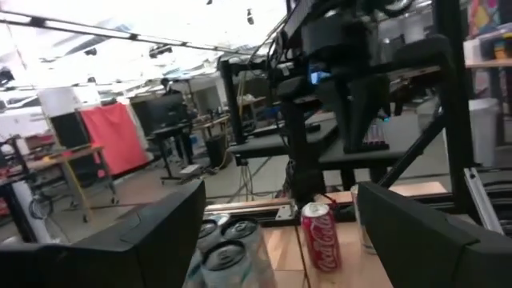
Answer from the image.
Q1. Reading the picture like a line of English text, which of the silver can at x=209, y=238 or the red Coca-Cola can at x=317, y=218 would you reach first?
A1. The silver can.

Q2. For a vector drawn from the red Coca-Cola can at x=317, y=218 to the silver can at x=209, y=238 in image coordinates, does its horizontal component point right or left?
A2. Left.

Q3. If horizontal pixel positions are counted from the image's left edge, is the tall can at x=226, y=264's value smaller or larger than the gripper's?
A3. Smaller.

